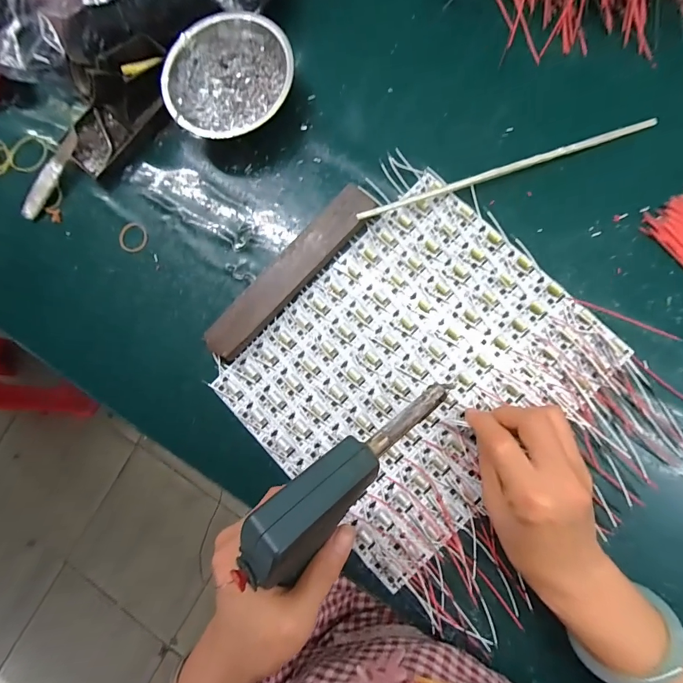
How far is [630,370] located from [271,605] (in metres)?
0.330

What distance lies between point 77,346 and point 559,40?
55.0 centimetres

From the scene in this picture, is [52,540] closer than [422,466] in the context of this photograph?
No

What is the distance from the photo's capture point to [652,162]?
0.323 metres

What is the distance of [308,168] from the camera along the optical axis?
36.4cm

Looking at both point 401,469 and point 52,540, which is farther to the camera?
point 52,540

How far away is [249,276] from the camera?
14.07 inches

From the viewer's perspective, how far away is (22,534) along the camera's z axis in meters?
1.213

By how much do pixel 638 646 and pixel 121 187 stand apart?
576mm

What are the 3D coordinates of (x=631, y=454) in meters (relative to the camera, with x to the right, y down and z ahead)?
(0.242, 0.094, 0.302)

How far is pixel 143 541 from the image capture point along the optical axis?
121.4 centimetres

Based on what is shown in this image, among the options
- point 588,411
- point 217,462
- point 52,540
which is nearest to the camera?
point 588,411

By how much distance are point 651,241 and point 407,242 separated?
8.29 inches

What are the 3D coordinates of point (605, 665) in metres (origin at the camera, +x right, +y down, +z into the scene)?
(0.174, 0.213, 0.239)

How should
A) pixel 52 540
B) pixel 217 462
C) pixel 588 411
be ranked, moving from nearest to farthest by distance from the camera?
1. pixel 588 411
2. pixel 217 462
3. pixel 52 540

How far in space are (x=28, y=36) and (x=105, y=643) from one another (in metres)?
1.585

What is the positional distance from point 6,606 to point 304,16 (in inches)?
71.77

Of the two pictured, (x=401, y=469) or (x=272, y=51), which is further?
(x=272, y=51)

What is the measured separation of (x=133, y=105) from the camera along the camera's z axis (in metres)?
0.359

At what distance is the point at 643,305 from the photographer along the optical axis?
1.031ft

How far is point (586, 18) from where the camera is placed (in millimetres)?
334

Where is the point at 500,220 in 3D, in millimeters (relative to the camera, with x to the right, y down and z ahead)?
(146, -111, 333)

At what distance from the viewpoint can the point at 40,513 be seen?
4.006ft
